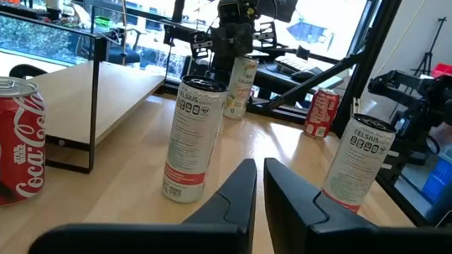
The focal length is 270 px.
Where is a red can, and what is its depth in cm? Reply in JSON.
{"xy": [3, 109], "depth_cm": 23.8}
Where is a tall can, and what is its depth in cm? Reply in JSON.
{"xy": [245, 64], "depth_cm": 63.2}
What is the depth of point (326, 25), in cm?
338.4
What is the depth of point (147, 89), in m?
0.590
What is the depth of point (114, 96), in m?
0.508
